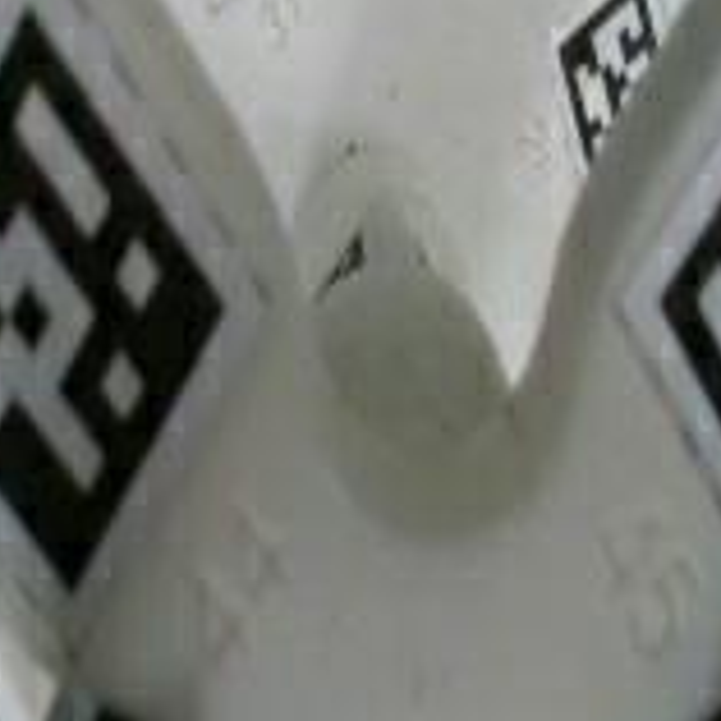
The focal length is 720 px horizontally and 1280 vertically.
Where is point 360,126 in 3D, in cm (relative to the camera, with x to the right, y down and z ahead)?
(0.0, -3.0, 16.3)

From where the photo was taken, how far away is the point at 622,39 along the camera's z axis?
0.160 metres

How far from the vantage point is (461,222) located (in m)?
0.168

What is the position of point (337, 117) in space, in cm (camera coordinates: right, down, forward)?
(-0.5, -3.1, 16.3)

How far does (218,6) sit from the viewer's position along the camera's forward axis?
161mm

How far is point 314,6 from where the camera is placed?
16.2cm

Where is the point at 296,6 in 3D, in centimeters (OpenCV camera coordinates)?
(-1.4, -4.5, 16.2)

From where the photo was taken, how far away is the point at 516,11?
161 mm

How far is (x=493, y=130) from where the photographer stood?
0.164 m

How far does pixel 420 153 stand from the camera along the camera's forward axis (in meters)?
0.164

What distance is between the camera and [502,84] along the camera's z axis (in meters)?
0.163

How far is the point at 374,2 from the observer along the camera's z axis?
16.2 cm
